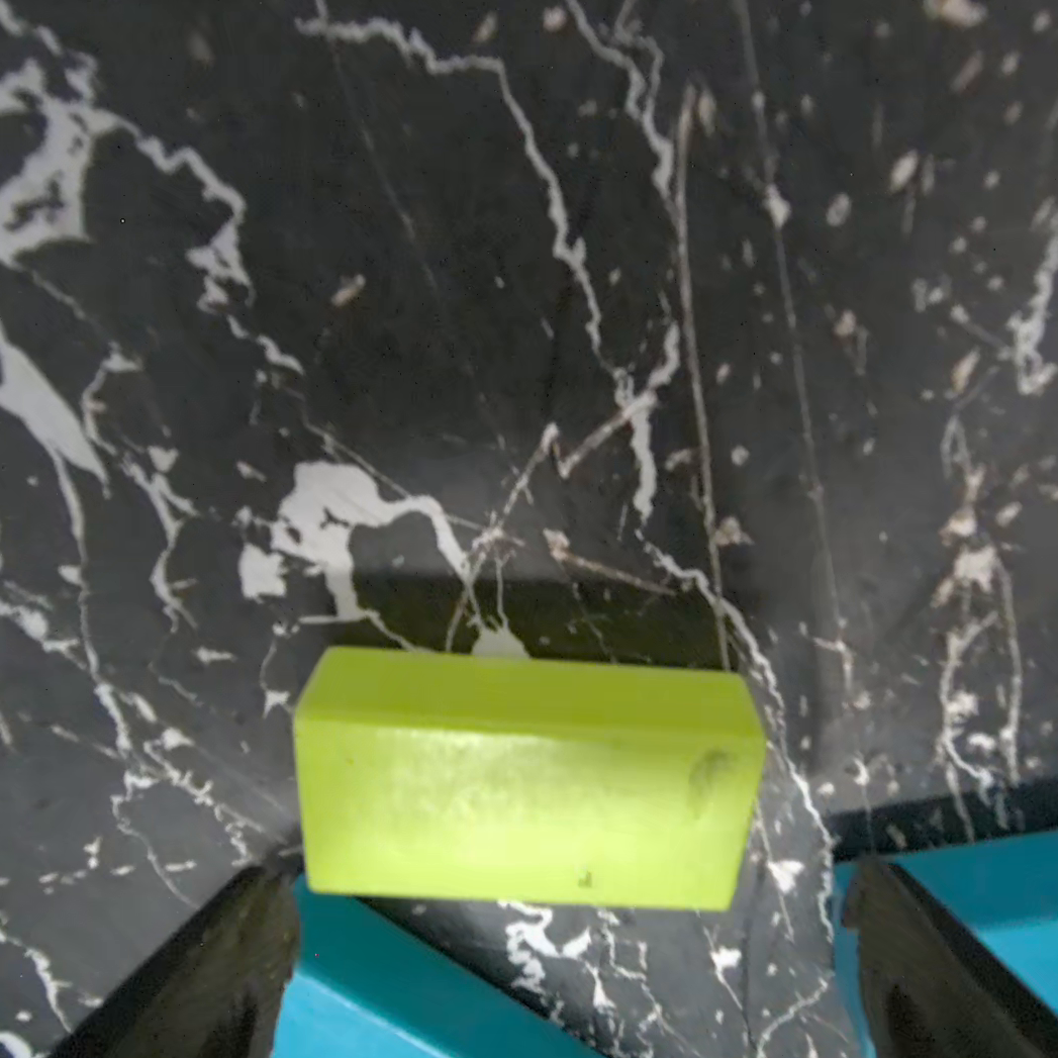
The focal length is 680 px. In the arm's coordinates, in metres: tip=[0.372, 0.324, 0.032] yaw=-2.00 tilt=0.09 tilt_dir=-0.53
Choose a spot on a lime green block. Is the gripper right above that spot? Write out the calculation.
Lime green block: at (525, 784)
Going straight down, the gripper lands at: (580, 888)
Error right in the picture ≈ -0.007 m
Error up in the picture ≈ 0.019 m
Picture right, in the arm's axes = (cos(yaw), sin(yaw)) = (cos(-2.00), sin(-2.00)) = (-0.416, -0.909)
Picture up, in the arm's axes = (-sin(yaw), cos(yaw)) = (0.909, -0.416)
Move = error right × picture right + error up × picture up = -0.007 × (-0.416, -0.909) + 0.019 × (0.909, -0.416) = (0.020, -0.002) m
Goal = tip + move = (0.372, 0.324) + (0.020, -0.002) = (0.392, 0.322) m
Distance to move = √(0.020² + (-0.002)²) = 0.02010 m
Lined up (within 0.02 m)? 0.02010 ≥ 0.02, so no
